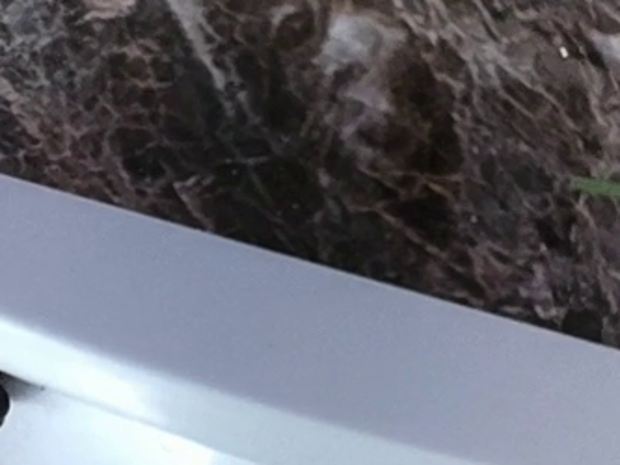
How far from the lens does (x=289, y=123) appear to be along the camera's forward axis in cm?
8.4

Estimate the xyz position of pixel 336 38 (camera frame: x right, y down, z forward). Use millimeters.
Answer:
(3, -25, 80)

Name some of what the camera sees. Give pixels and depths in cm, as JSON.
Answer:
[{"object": "tray", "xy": [324, 363], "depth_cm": 5.6}]

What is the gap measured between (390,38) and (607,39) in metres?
0.03

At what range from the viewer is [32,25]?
87mm

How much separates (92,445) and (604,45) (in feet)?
0.31

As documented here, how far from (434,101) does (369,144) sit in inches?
0.40

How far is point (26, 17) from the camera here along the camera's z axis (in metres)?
0.09

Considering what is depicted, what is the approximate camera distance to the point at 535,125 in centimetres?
7.8

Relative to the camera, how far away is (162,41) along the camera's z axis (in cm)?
8.4

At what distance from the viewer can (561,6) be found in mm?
75

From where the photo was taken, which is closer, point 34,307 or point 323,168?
point 34,307

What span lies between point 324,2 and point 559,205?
1.60 inches

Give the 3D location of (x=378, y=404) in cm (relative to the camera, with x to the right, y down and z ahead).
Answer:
(0.6, 1.4, 5.1)

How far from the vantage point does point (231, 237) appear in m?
0.09

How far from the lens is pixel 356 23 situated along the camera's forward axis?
0.08 metres

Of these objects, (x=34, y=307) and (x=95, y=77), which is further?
(x=95, y=77)
